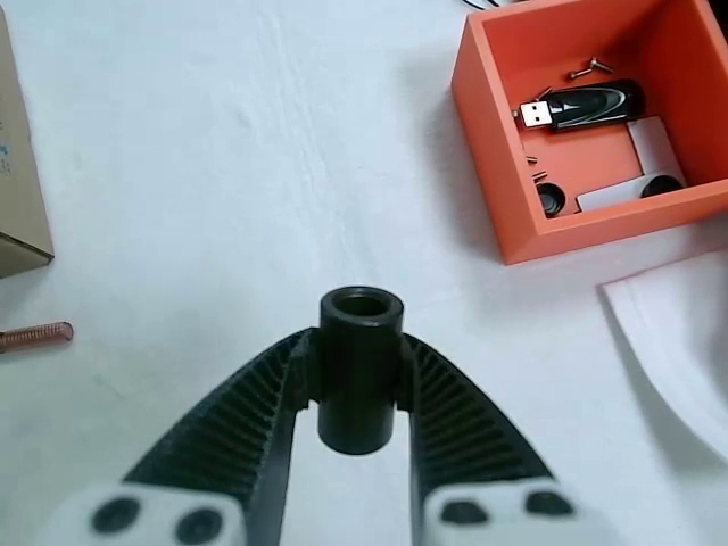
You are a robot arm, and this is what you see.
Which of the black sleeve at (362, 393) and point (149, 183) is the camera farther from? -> Point (149, 183).
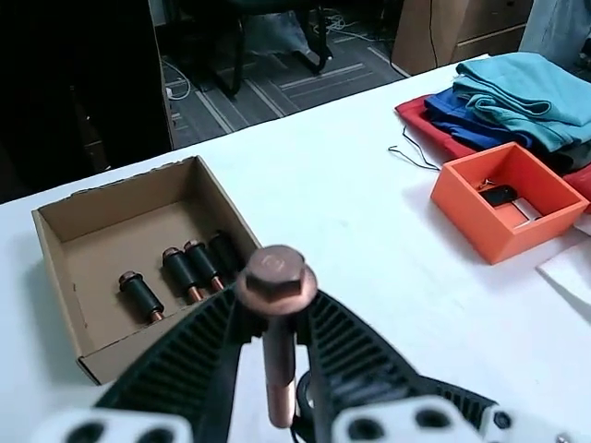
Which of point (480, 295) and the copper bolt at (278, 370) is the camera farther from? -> Point (480, 295).
